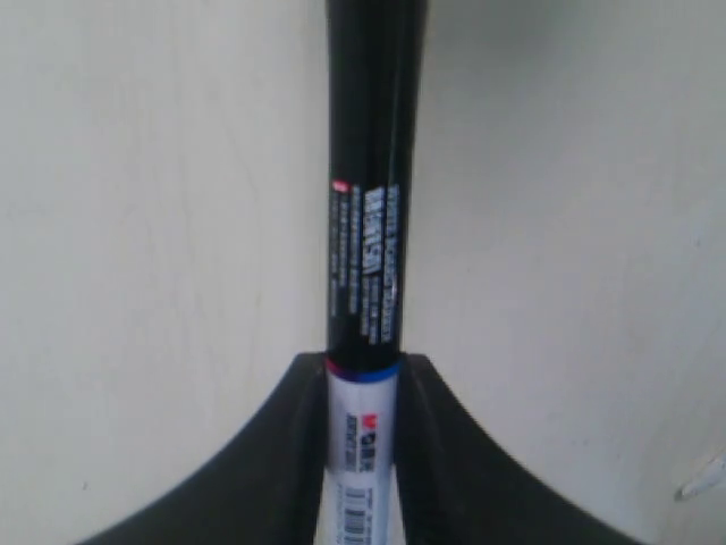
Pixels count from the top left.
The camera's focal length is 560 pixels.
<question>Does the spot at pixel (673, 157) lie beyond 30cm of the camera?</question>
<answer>no</answer>
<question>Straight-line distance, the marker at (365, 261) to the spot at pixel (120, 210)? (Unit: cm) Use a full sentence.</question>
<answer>As the crow flies, the marker at (365, 261) to the spot at pixel (120, 210) is 7.9cm.</answer>
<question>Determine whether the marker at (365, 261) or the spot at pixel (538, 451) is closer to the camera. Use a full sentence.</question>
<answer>Comparing how far the marker at (365, 261) and the spot at pixel (538, 451) are from the camera, the nearer is the marker at (365, 261).</answer>
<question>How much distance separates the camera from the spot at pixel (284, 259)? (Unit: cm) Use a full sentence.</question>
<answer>The spot at pixel (284, 259) has a depth from the camera of 14.8cm.</answer>
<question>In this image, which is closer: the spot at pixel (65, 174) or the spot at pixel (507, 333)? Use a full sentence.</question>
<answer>Of the spot at pixel (507, 333) and the spot at pixel (65, 174), the one nearer the lens is the spot at pixel (65, 174).</answer>
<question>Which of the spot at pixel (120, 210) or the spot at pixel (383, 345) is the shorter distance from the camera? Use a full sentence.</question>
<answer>The spot at pixel (120, 210) and the spot at pixel (383, 345) differ in depth, and the closer of them is the spot at pixel (383, 345).</answer>
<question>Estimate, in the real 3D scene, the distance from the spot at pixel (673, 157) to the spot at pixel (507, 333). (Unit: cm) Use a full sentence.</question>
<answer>The straight-line distance between the spot at pixel (673, 157) and the spot at pixel (507, 333) is 6.4cm.</answer>
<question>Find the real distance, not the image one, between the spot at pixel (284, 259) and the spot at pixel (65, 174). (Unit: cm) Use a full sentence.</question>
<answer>The spot at pixel (284, 259) and the spot at pixel (65, 174) sit about 5.6cm from each other.</answer>
